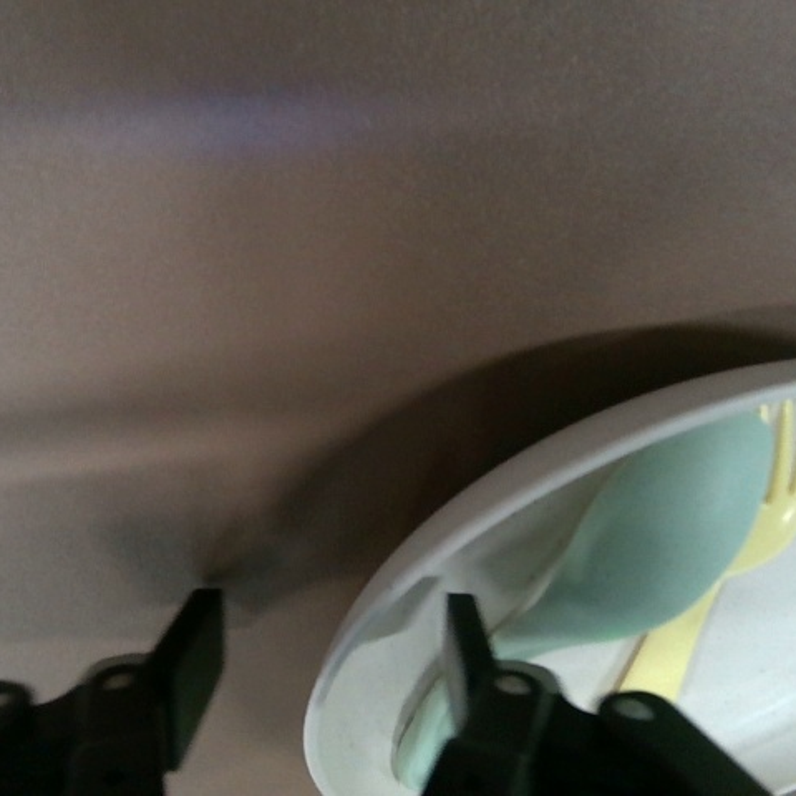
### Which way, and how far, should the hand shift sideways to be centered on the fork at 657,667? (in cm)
right 9.7

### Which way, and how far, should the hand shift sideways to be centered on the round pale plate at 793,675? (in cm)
right 15.0

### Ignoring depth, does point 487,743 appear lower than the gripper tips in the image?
yes

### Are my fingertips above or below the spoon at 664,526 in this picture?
below

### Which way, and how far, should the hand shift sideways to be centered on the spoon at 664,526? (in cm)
right 6.5

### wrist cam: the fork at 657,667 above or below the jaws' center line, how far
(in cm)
down 2.1

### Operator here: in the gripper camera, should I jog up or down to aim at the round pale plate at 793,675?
down

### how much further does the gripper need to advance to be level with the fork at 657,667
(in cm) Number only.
2.9

